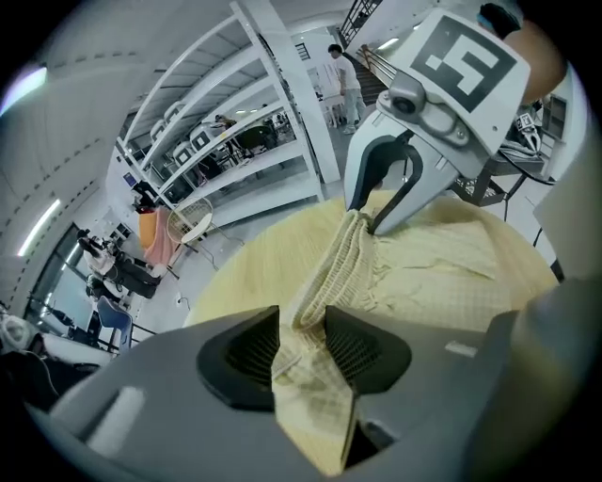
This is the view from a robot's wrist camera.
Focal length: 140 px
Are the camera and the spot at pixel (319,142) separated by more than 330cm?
No
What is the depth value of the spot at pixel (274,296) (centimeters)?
Approximately 18.1cm
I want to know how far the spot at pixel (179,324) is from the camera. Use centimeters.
Approximately 116.8cm
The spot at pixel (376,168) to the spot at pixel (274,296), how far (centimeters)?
Approximately 20.1cm
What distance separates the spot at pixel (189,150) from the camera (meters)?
Approximately 1.229m
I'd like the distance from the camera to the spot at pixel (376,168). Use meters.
Approximately 0.135m
